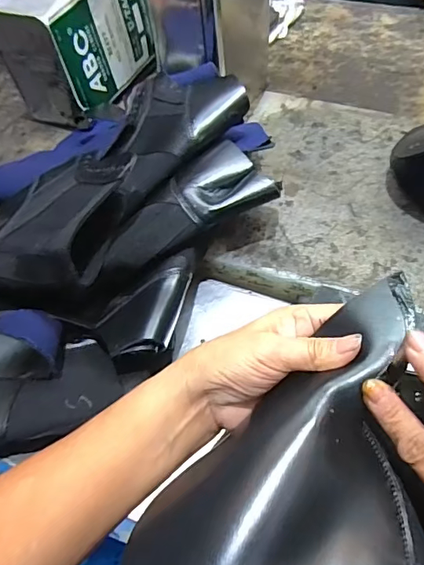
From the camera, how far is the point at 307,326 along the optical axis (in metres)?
0.28

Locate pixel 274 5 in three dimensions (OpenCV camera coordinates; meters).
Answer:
(0.112, -0.487, 0.843)

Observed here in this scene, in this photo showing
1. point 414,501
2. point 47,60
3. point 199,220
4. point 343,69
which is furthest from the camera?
point 343,69

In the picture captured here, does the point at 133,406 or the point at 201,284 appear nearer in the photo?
the point at 133,406

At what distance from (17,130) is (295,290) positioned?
503mm

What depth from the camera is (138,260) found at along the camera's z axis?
17.08 inches

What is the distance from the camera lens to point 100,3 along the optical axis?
2.134ft

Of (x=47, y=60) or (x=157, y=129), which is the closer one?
(x=157, y=129)

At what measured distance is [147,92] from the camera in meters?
0.55

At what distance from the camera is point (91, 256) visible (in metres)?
0.43

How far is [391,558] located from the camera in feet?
0.71

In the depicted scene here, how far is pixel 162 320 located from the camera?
41.8 centimetres

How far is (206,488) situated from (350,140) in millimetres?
472

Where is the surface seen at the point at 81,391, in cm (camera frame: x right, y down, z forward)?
(-11.3, 9.7, 41.9)

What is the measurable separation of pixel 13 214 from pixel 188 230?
19.8cm

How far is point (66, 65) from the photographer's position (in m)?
0.63

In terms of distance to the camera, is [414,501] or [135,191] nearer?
[414,501]

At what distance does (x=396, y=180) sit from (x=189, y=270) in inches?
10.54

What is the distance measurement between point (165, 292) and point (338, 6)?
0.74m

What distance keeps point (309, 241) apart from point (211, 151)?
135 mm

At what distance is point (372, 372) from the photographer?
0.24 meters

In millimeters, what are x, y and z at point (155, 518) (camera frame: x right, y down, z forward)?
(-28, 120, 237)

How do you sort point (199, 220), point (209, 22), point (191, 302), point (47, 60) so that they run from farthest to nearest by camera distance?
point (47, 60)
point (209, 22)
point (191, 302)
point (199, 220)
